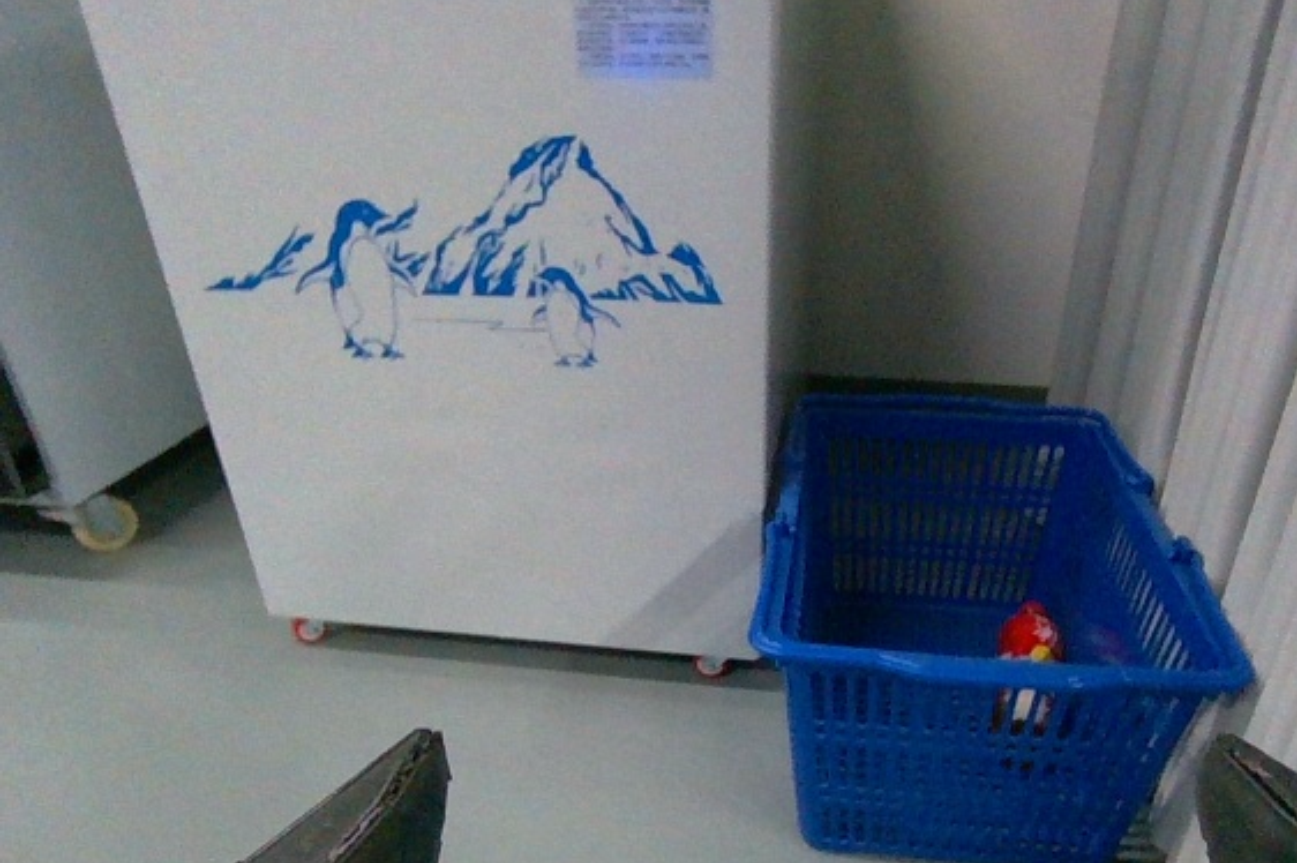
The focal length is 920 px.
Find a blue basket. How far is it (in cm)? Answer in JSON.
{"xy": [931, 515], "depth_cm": 99.5}
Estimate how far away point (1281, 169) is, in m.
0.568
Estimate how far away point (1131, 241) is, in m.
0.835
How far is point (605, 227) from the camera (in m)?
0.708
